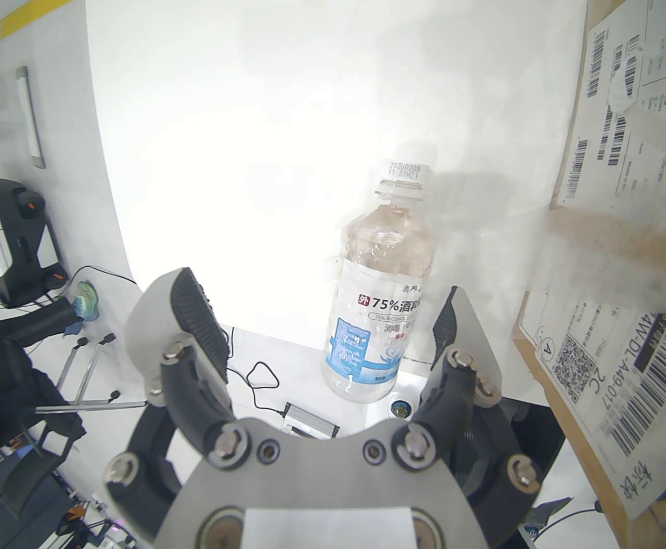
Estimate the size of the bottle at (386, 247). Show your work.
Real size ≈ 17.4 cm
Edge pixels: (361, 403), (401, 162)
Apparent size = √((401 - 361)² + (403 - 162)²) = 244 px
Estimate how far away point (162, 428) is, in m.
0.075
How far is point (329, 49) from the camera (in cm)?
16.7
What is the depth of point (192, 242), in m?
0.271
